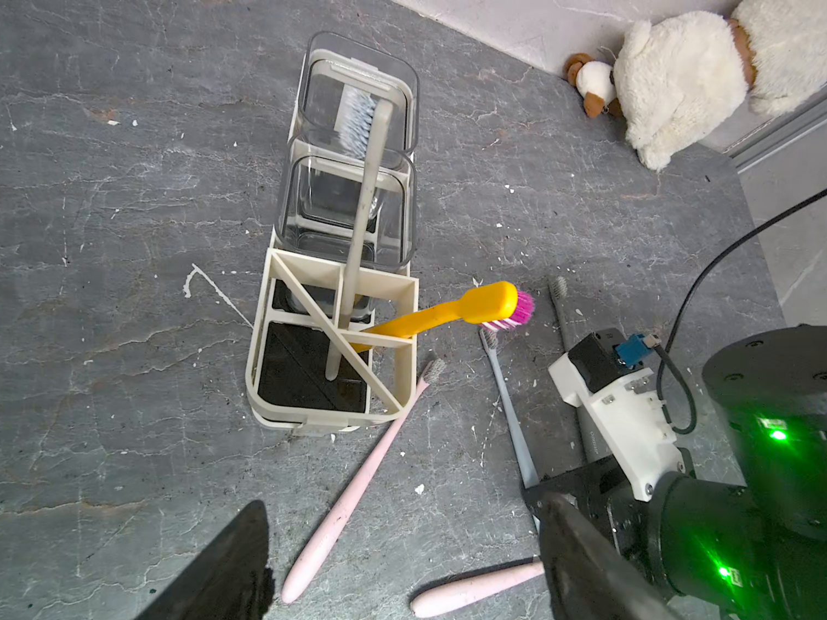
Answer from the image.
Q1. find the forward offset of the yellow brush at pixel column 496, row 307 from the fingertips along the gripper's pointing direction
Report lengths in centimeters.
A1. approximately 5.4 cm

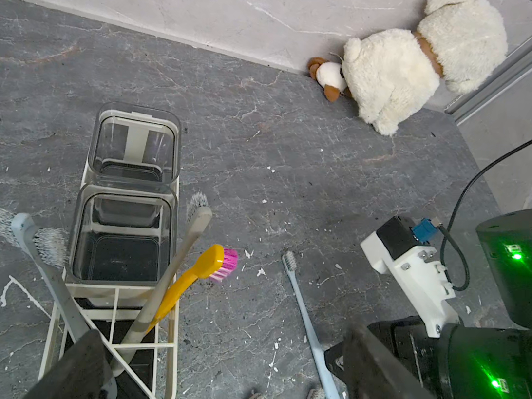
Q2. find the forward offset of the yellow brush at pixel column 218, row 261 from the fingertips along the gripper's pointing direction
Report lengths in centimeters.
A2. approximately 7.2 cm

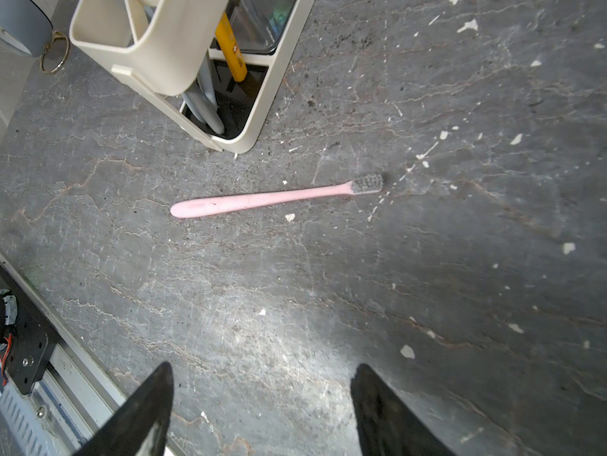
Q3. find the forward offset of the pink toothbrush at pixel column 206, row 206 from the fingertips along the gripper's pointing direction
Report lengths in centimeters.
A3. approximately 14.6 cm

